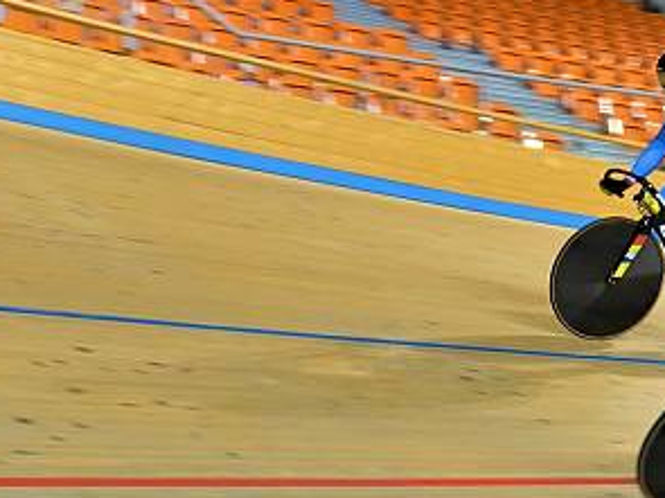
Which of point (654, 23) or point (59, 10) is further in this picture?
point (654, 23)

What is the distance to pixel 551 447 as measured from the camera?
3128 millimetres

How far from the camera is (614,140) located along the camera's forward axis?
752 centimetres

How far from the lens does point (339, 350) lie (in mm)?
3549

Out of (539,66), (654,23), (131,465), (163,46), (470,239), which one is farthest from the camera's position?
(654,23)

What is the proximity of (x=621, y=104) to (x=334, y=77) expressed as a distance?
2.50 meters

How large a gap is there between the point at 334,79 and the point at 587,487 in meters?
4.35

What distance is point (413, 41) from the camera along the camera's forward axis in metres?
9.33

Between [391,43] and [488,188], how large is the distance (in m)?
2.39

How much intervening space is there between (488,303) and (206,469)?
2.04 meters

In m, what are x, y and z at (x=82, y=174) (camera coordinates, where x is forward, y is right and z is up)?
(4.87, -1.05, 0.32)

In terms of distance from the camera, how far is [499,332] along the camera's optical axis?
4075 millimetres

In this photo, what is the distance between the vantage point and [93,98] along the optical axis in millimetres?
5881

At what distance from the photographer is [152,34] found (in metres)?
6.41

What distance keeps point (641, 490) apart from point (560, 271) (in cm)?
139

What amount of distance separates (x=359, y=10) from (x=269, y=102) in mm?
4050

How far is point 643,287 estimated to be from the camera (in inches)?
161

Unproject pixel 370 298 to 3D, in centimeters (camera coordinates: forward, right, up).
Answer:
(416, 15, -18)

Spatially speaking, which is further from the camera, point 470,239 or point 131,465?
point 470,239

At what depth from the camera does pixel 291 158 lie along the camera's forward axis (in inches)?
244

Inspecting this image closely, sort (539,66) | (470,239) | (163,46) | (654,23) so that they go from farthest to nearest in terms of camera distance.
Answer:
(654,23) → (539,66) → (163,46) → (470,239)

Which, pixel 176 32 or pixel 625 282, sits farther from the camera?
pixel 176 32

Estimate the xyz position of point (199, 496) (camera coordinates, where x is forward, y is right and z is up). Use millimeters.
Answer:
(2463, -276, -524)
